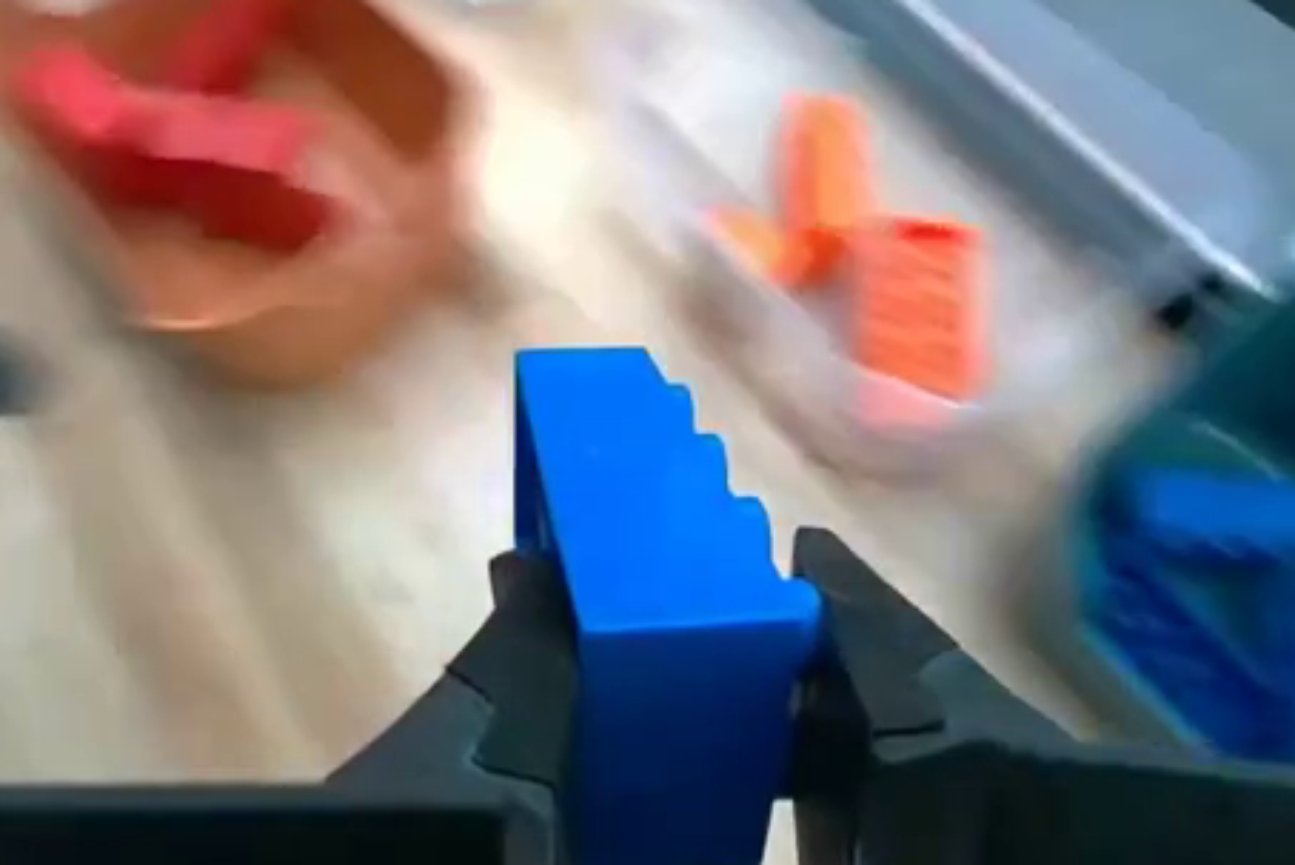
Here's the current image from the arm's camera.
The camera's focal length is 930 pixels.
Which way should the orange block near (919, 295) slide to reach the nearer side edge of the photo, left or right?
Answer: right
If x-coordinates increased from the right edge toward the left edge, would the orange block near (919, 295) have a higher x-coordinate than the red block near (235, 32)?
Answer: no
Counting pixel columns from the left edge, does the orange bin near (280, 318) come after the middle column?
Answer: no
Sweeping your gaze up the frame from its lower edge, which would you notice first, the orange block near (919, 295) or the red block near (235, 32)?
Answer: the orange block
